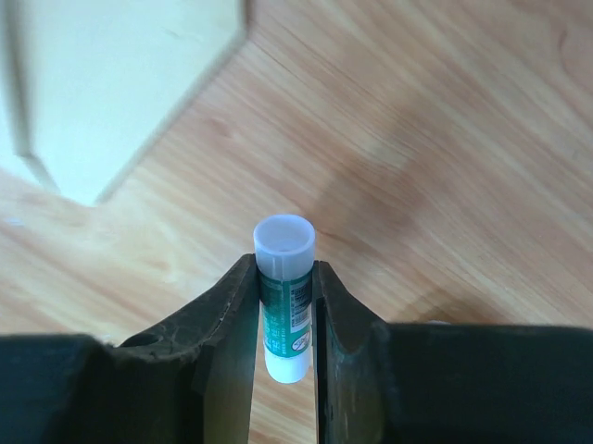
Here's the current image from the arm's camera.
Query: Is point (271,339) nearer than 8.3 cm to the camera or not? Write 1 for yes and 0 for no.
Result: 0
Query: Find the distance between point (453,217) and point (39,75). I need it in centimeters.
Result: About 18.0 cm.
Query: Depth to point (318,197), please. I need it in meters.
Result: Maybe 0.172 m.
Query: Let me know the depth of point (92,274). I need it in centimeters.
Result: I'd estimate 22.9 cm.
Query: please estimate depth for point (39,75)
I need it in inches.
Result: 6.4 in or so.
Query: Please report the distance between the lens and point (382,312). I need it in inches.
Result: It's about 7.9 in away.
